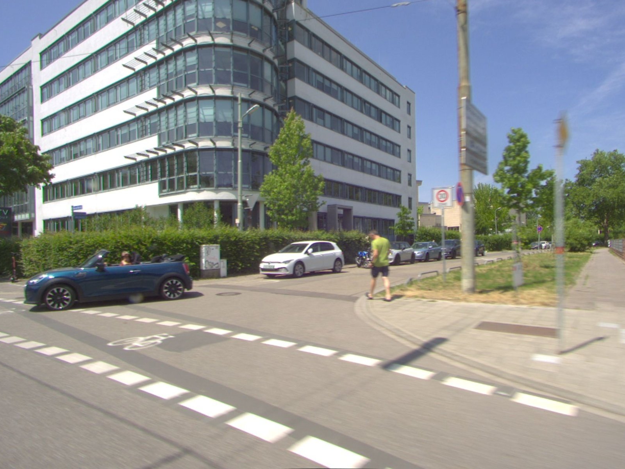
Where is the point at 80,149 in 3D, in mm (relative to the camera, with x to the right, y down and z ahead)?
(-19873, -6946, 33872)

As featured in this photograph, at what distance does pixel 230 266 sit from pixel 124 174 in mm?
17963

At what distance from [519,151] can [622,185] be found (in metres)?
67.8

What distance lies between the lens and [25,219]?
134ft

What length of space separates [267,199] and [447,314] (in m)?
16.4

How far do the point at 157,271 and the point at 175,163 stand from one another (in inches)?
649

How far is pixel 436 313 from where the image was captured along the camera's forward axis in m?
7.70

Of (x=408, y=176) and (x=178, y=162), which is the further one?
(x=408, y=176)

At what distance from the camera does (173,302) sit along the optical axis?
398 inches

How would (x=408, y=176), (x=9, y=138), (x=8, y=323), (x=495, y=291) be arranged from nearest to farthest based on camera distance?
(x=8, y=323) < (x=495, y=291) < (x=9, y=138) < (x=408, y=176)

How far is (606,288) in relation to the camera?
420 inches

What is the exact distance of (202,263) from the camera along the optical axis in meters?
16.1

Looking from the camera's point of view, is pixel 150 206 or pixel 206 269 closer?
pixel 206 269

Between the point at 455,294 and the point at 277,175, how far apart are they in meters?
16.7

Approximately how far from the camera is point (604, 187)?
225ft

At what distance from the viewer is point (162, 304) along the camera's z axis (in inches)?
390

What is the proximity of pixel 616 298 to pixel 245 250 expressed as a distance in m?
13.4

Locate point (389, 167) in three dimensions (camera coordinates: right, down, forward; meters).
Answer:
(9.27, -7.73, 46.06)

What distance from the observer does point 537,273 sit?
14642 mm

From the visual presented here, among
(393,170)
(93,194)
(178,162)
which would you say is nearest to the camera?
(178,162)

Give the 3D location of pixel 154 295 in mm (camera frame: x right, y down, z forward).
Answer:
(-4154, 1541, 10228)

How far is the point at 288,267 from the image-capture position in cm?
1512

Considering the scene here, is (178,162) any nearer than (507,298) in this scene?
No
